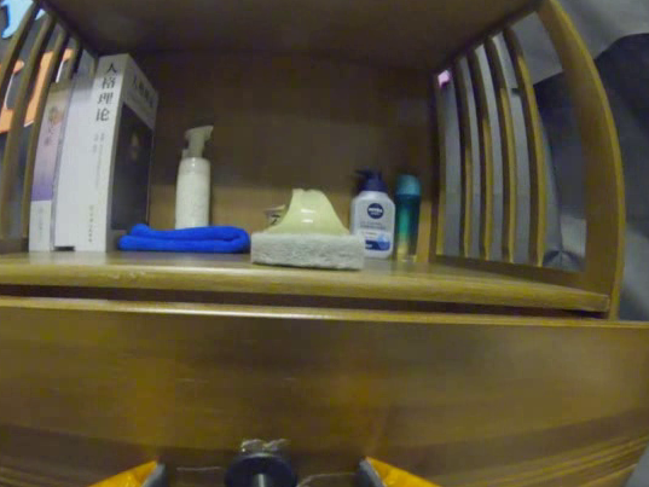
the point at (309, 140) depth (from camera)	569 millimeters
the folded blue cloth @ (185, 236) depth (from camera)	391 millimeters
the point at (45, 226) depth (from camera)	352 millimeters
